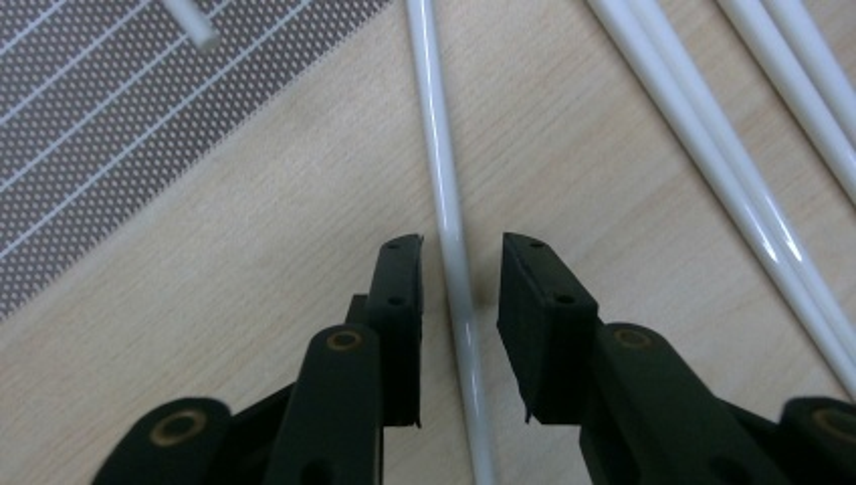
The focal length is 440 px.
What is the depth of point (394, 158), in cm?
11.5
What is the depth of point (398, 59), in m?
0.113
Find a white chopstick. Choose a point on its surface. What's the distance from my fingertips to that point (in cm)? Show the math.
Where the fingertips would meet: at (465, 271), depth ≈ 11.4 cm
White chopstick: at (675, 91), depth ≈ 11.2 cm
Forward = object depth - fingertip depth = 11.2 - 11.4 = -0.2 cm
Right of the fingertips ≈ 5.4 cm
Down from the fingertips ≈ -4.6 cm
Total distance = √(forward² + right² + down²) = √((-0.2)² + 5.4² + (-4.6)²) = 7.1 cm
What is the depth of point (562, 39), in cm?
11.4
